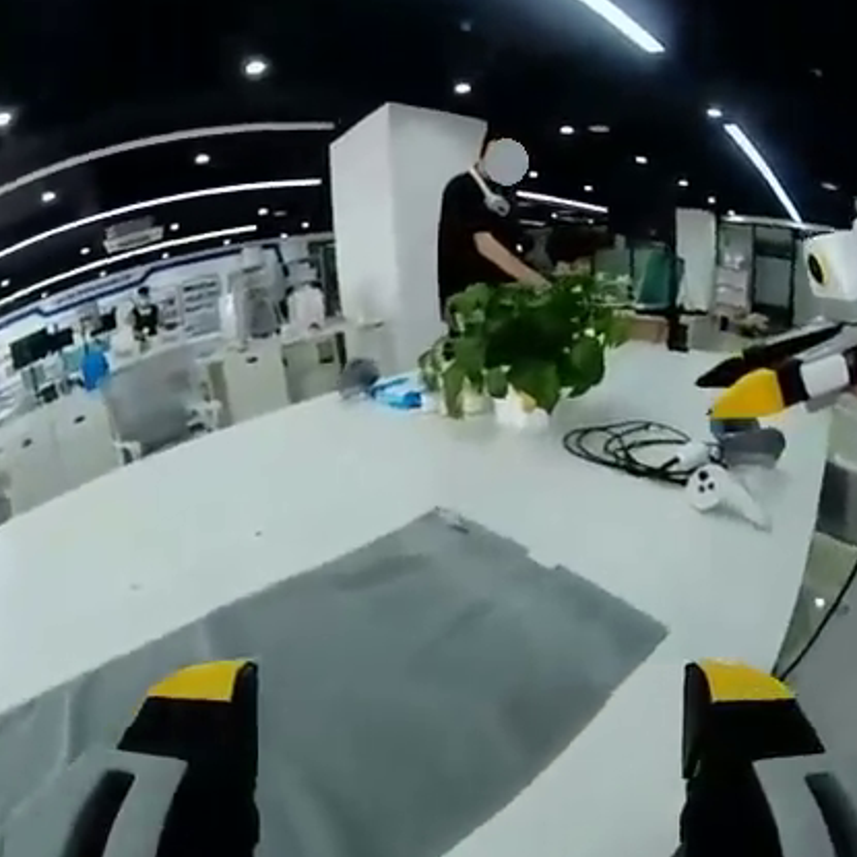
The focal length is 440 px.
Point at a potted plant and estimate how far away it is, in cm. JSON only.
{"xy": [529, 347], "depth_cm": 72.8}
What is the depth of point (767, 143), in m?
2.761
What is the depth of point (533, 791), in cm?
24.0
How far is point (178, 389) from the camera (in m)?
1.996
